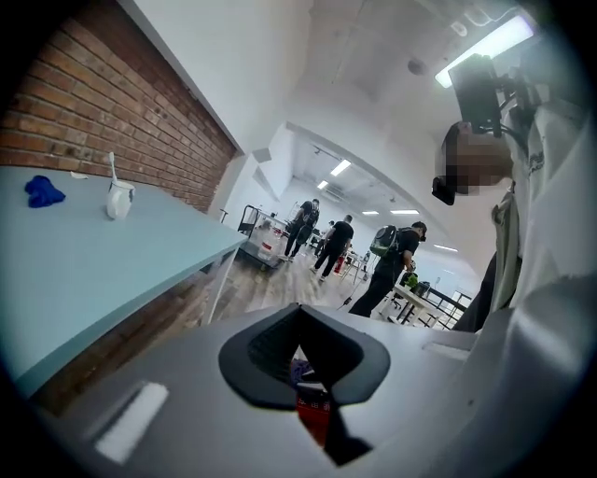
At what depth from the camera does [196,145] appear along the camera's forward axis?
903 mm

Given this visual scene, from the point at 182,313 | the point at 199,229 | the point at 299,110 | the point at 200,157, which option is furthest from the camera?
the point at 299,110

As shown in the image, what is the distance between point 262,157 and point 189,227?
5.595 feet

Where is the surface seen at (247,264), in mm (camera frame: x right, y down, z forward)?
(-792, 443, 2145)

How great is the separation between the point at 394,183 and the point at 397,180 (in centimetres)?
7.6

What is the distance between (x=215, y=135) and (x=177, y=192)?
2.063 feet

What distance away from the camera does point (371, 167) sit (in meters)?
1.824

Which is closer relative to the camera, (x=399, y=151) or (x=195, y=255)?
(x=195, y=255)

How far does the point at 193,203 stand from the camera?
4.153 ft

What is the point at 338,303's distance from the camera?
2.288m

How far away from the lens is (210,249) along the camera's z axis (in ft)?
1.361

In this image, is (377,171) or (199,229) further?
(377,171)

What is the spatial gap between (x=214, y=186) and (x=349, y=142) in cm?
190.0

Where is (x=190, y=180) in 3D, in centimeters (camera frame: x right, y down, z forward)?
(-99.2, -52.3, 107.4)

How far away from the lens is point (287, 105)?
5.184ft

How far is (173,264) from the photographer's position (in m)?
0.251

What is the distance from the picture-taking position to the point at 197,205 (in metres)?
1.354

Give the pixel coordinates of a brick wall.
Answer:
[84,103]

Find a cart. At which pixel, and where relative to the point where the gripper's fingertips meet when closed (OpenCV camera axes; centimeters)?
(267,246), offset (-48.3, 9.0, 206.5)
